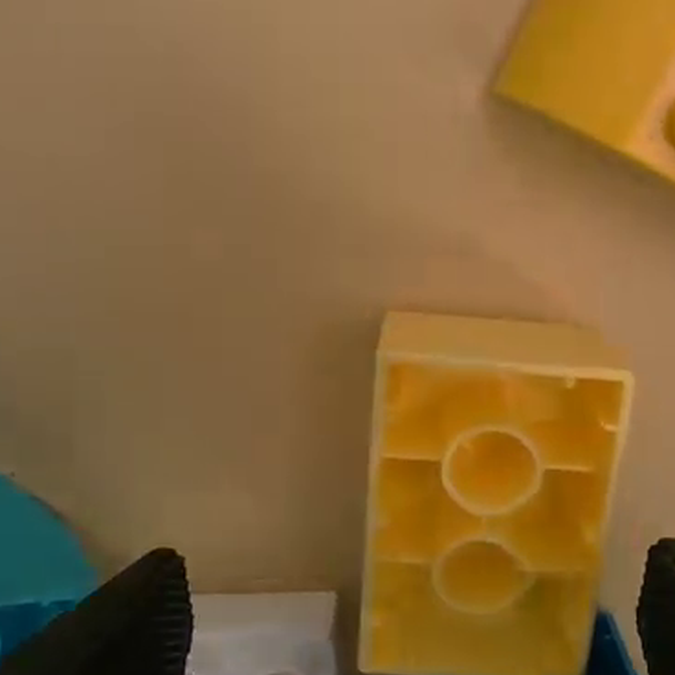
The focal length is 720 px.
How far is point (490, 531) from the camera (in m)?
0.099
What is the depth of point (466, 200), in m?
0.108
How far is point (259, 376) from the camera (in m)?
0.117
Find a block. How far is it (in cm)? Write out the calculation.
Location: (501, 417)
Endpoints: (369, 491), (608, 509)
Size in the image = sqrt((608 - 369)^2 + (509 - 491)^2) = 240 px
True size ≈ 3.3 cm
Distance = focal length * true size / size in the image = 720 * 3.3 / 240 = 9.9 cm
